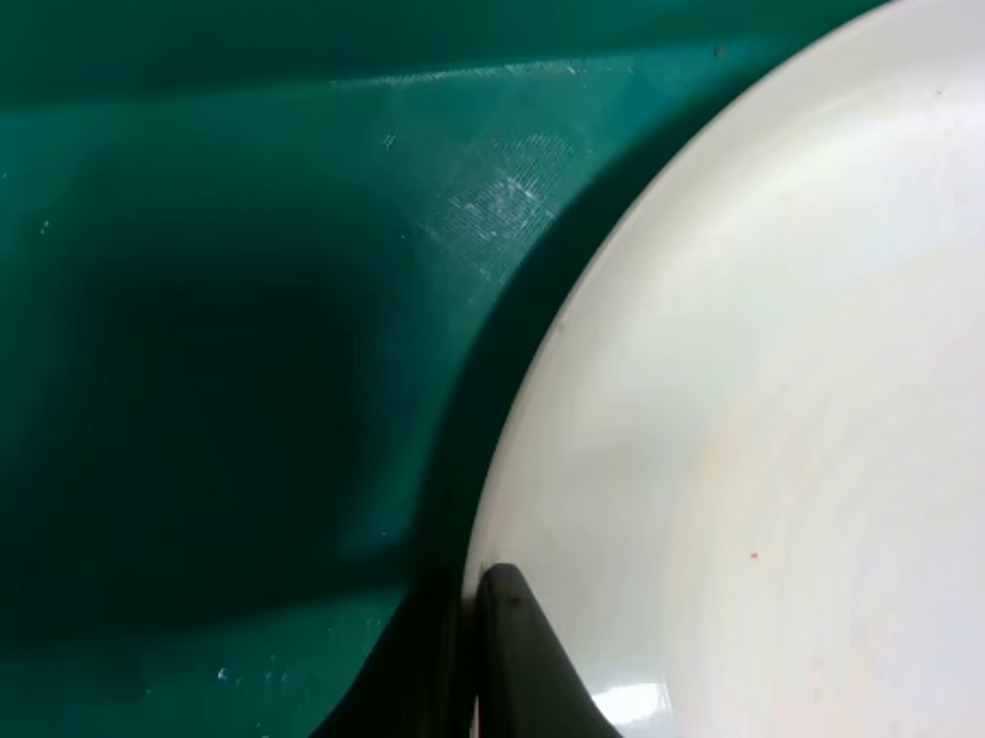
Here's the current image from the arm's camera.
Query: How far off is the plate at (822, 505) from the hand's fingertips, in inches? Digits only.
Result: 2.5
